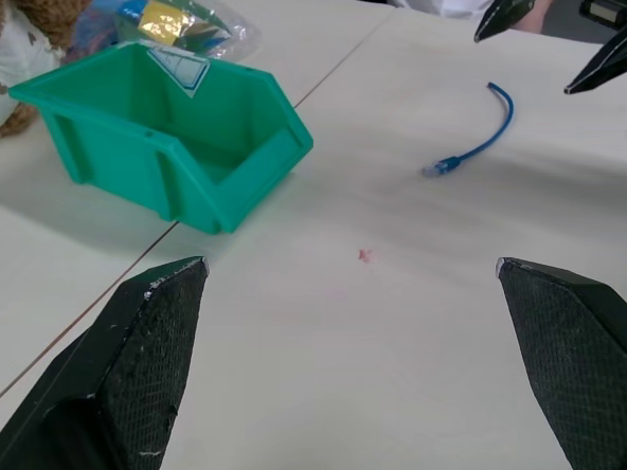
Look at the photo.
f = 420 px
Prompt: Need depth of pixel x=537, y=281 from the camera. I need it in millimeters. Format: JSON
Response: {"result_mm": 86}

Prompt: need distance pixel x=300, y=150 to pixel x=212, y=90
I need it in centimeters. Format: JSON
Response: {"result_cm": 8.9}

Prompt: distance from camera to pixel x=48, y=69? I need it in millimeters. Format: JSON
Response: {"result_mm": 359}

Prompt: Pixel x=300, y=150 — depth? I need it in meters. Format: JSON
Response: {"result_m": 0.320}

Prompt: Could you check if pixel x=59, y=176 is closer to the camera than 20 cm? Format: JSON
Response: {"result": false}

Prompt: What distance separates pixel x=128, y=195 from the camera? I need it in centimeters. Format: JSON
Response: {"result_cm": 30.8}

